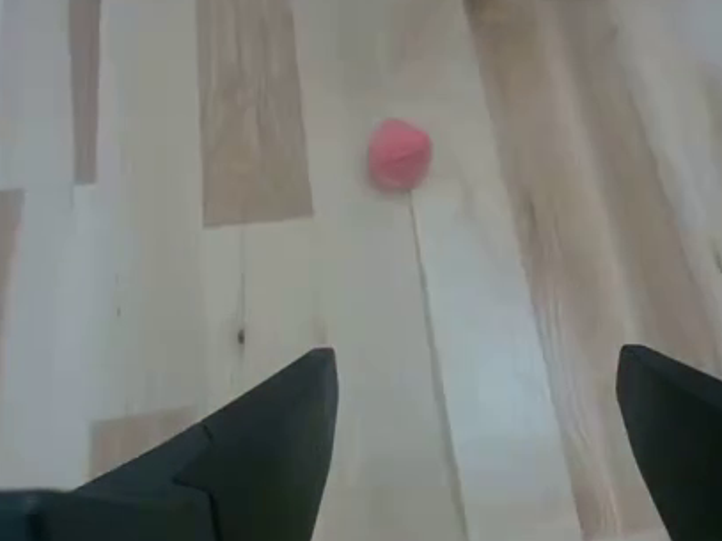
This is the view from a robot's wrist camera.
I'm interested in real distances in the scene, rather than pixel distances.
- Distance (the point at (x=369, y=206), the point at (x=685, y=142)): 16 centimeters
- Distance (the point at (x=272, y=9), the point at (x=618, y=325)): 22 centimeters
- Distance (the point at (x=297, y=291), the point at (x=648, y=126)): 19 centimeters
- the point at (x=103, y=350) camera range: 24 centimeters
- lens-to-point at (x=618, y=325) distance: 24 centimeters
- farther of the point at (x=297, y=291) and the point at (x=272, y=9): the point at (x=272, y=9)
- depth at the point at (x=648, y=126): 27 centimeters
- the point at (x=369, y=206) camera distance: 26 centimeters
